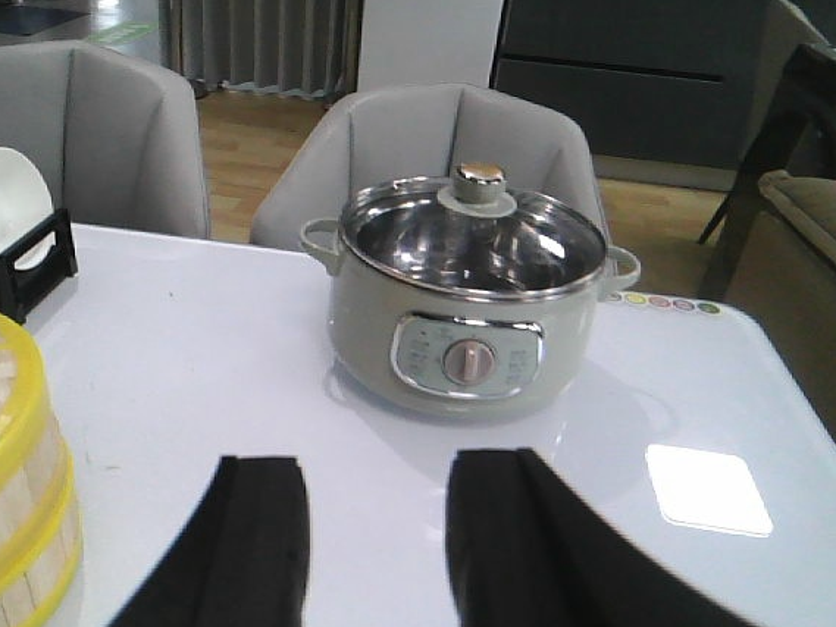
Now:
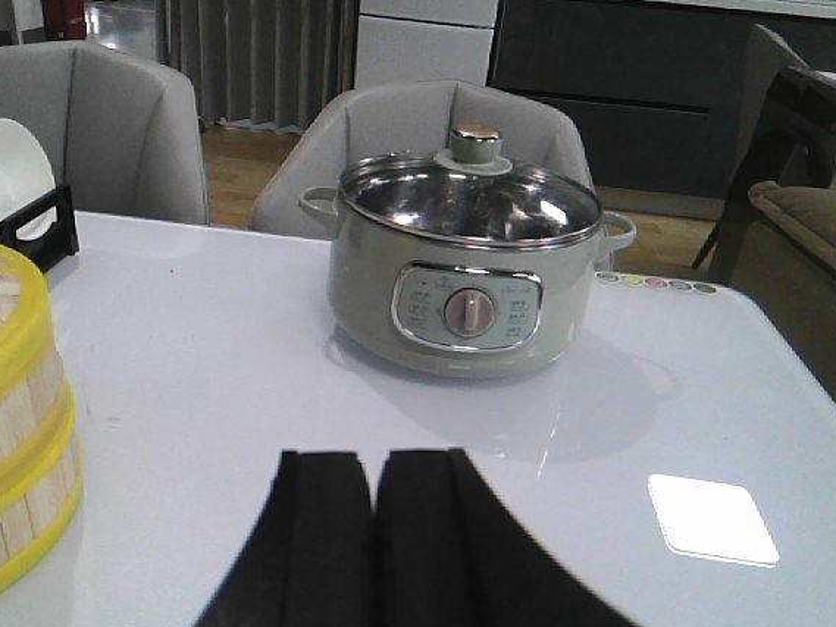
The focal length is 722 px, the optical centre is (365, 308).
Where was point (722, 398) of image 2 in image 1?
[720, 438]
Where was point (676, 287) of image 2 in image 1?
[679, 307]
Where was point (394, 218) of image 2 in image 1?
[395, 261]
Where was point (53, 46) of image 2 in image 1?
[51, 42]
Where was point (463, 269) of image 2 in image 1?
[463, 320]
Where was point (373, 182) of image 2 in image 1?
[374, 213]
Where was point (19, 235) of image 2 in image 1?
[17, 265]
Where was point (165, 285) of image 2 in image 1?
[165, 310]
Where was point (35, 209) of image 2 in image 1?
[33, 238]
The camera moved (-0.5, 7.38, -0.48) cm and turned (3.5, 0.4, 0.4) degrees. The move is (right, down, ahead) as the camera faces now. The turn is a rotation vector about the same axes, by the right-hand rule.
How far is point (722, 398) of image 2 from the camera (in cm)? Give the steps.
Match in image 1: (720, 438)
Lens distortion: small
Corrected for the turn = (720, 438) rotated by (-3.5, -0.4, -0.4) degrees = (719, 481)
Parallax in y = 481 - 398 = 83 px
Pixels from centre = 481 - 308 = 173 px
Depth = (focal length * move down - pixels from centre * move ahead) / parallax = (722 * 7.38 - 173 * (-0.48)) / 83 = (5328.36 - (-83.04)) / 83 = 5411.4 / 83 = 65.2 cm
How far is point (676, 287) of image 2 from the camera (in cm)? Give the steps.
Match in image 1: (679, 307)
Lens distortion: small
Corrected for the turn = (679, 307) rotated by (-3.5, -0.4, -0.4) degrees = (674, 349)
Parallax in y = 349 - 287 = 62 px
Pixels from centre = 349 - 308 = 41 px
Depth = (focal length * move down - pixels from centre * move ahead) / parallax = (722 * 7.38 - 41 * (-0.48)) / 62 = (5328.36 - (-19.68)) / 62 = 5348.04 / 62 = 86.3 cm
